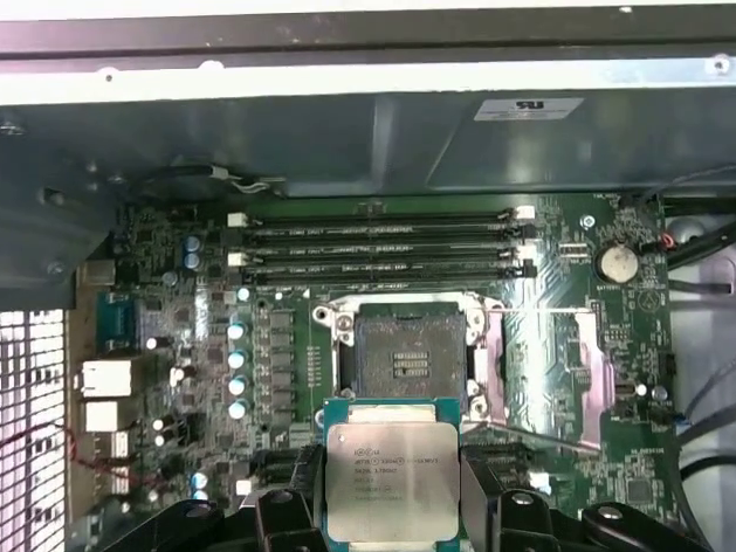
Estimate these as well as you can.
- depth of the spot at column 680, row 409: 26 cm
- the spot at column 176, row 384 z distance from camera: 25 cm
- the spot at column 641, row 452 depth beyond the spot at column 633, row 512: 14 cm
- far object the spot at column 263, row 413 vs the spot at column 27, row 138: The spot at column 263, row 413
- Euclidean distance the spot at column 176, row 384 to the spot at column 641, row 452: 26 cm
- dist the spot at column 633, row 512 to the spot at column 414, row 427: 6 cm
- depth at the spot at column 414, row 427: 15 cm
